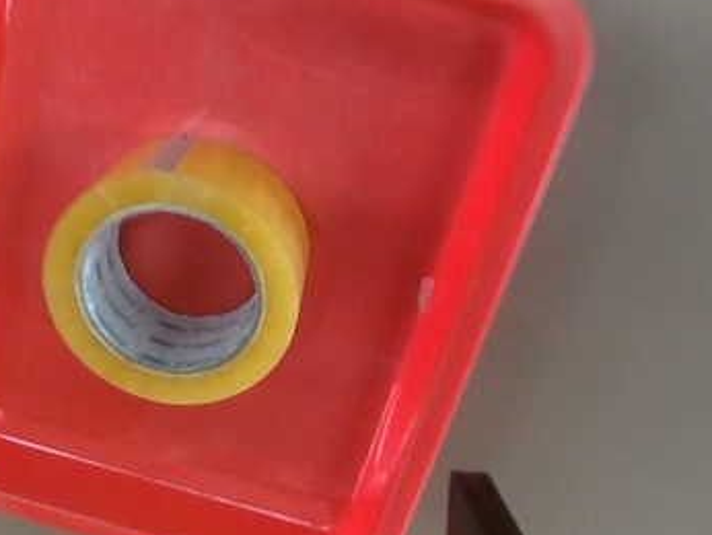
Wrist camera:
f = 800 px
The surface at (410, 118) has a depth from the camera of 0.35 m.
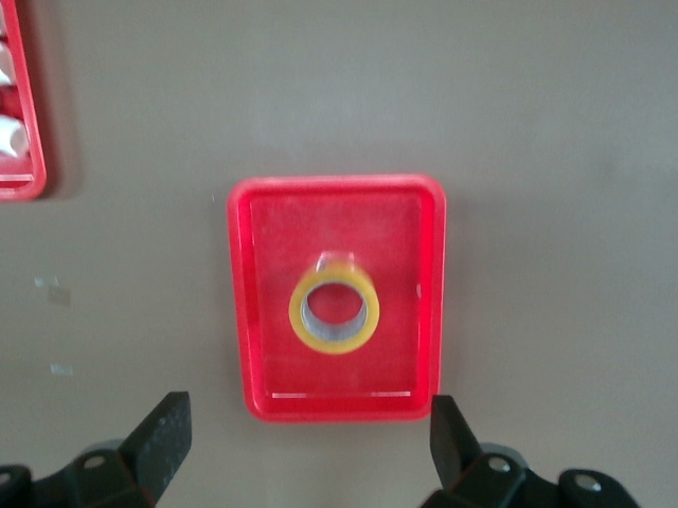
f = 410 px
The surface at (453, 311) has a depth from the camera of 0.56 m.
